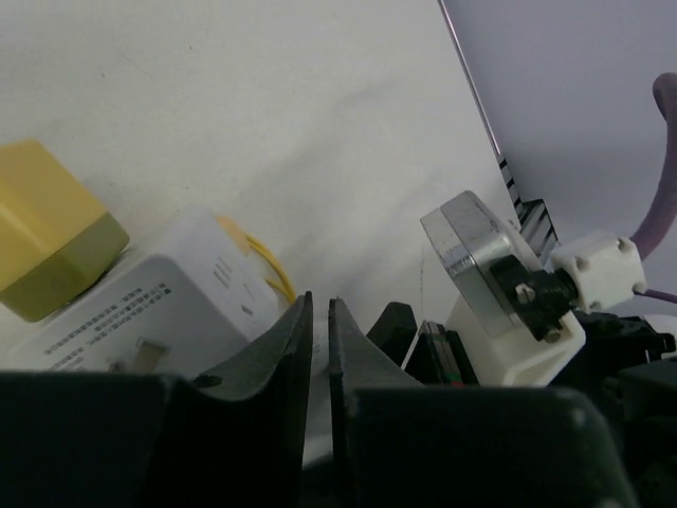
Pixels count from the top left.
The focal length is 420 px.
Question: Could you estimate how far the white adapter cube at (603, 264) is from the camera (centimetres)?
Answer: 12.3 cm.

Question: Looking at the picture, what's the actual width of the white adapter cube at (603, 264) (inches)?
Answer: 0.8 in.

